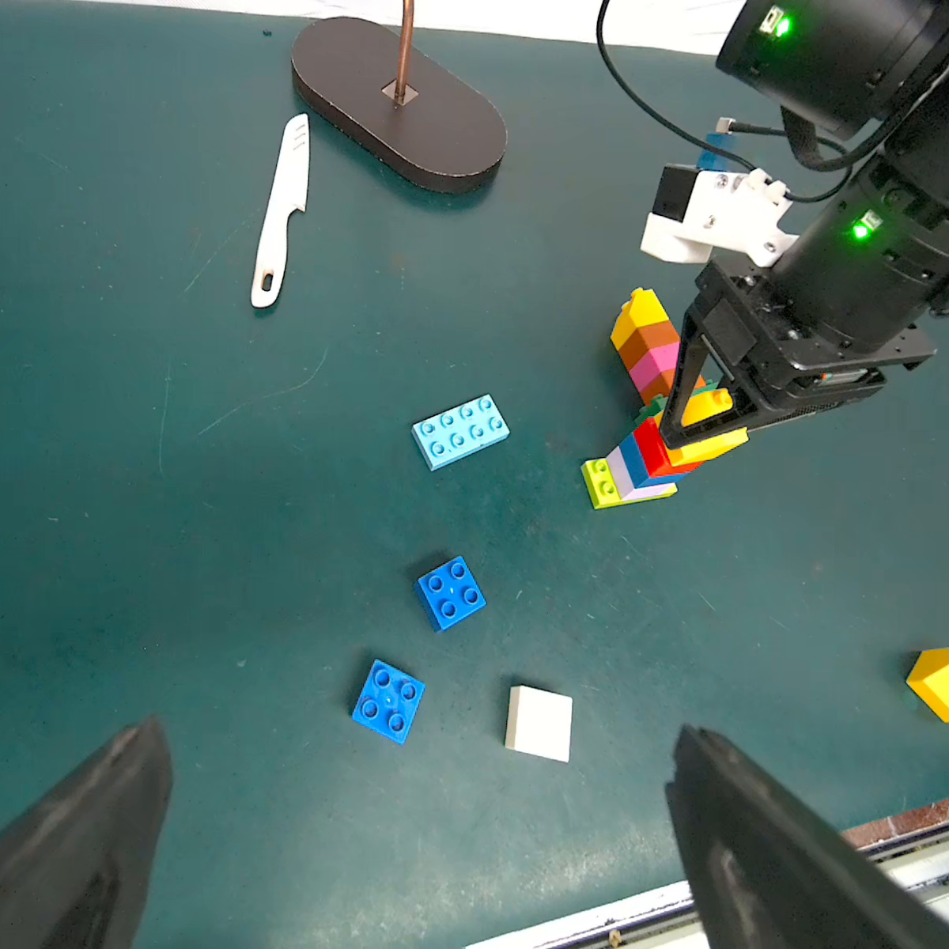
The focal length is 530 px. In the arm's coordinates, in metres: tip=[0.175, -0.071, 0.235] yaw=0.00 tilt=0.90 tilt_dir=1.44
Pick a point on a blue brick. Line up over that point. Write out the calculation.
Blue brick: at (390, 700)
Where the gripper would land: (356, 727)
Offset right in the picture ≈ 0.017 m
Offset up in the picture ≈ 0.014 m
Picture right, in the arm's axes = (cos(yaw), sin(yaw)) = (cos(0.00), sin(0.00)) = (1.000, 0.000)
Picture up, in the arm's axes = (-sin(yaw), cos(yaw)) = (0.000, 1.000)
Move = offset right * picture right + offset up * picture up = 0.017 * (1.000, 0.000) + 0.014 * (0.000, 1.000) = (0.017, 0.014) m
Goal = tip + move = (0.175, -0.071) + (0.017, 0.014) = (0.192, -0.057) m
Distance to move = sqrt(0.017^2 + 0.014^2) = 0.022 m
Lined up to begin with (within 0.02 m)? 0.022 >= 0.02, so no
